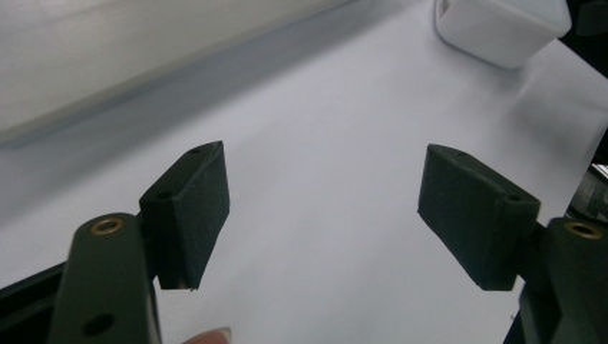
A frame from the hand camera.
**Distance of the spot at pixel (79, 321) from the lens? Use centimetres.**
4.9

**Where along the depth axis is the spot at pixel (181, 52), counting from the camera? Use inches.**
9.1

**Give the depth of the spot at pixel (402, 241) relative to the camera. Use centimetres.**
23.0

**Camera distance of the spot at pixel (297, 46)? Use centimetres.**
28.7

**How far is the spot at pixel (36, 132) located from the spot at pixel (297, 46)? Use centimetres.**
20.8

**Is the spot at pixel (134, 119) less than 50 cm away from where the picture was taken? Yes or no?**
yes

